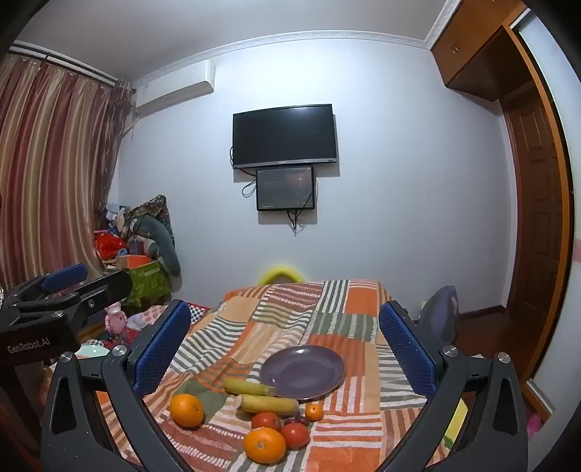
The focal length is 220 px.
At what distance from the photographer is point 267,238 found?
1.607m

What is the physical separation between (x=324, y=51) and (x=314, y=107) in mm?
633

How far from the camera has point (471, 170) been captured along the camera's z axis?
126.6 cm

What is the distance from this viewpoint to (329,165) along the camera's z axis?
146.9cm

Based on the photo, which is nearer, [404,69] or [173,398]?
[173,398]

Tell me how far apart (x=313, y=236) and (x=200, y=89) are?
1.547 m

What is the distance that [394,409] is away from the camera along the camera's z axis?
0.298m

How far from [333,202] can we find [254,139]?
70.4 cm

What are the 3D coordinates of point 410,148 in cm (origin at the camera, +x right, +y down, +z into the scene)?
(91.7, -67.3, 134.9)

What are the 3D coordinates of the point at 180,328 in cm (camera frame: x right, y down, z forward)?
(-5.2, 4.4, 9.8)

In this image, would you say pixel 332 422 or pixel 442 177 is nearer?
pixel 332 422

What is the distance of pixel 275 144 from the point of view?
143.7 cm

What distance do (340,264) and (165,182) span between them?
5.134 feet

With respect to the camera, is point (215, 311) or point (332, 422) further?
point (215, 311)

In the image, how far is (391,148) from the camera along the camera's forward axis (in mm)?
1377

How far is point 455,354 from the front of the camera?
60mm

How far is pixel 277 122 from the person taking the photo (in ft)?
4.641

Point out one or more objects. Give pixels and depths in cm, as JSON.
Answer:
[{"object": "plate", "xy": [287, 378], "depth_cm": 44.3}]
